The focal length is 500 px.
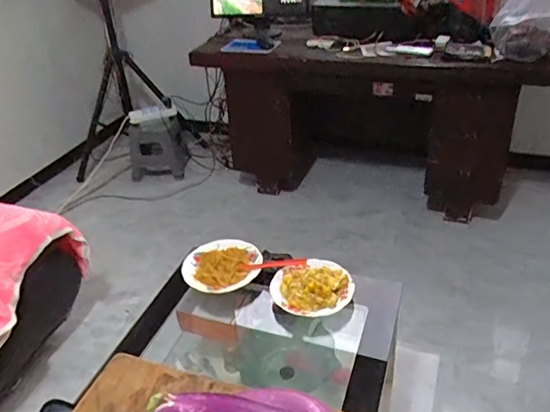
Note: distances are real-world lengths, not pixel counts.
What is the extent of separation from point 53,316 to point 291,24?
4.621 feet

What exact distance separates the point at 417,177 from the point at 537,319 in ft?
2.782

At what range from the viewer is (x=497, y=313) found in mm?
1766

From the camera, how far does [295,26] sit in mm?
2046

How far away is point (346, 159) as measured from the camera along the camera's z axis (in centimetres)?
254.5

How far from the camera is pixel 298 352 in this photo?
1.278m

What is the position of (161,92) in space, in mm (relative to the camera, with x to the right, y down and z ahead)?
(-605, -607, 2668)

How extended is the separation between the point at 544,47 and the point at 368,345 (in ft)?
4.596

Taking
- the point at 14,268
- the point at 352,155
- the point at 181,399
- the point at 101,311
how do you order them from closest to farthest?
the point at 181,399
the point at 14,268
the point at 101,311
the point at 352,155

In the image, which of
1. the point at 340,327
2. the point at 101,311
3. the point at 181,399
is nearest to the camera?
the point at 181,399

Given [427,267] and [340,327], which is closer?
[340,327]

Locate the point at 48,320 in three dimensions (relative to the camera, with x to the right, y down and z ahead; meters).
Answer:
(-0.698, 0.353, 1.570)

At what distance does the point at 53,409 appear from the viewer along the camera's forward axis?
100.6cm

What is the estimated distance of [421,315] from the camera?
1741 mm

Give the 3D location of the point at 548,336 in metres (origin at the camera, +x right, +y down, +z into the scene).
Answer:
(0.954, 0.455, 1.753)

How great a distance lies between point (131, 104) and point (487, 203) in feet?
6.325

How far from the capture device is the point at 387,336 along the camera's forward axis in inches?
47.19

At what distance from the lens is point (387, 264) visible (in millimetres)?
1940

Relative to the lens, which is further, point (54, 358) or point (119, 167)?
point (119, 167)

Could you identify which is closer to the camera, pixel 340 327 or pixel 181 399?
pixel 181 399

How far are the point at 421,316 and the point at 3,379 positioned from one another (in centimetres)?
131.9

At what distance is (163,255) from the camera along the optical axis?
2.068 m

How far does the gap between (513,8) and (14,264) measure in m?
1.989
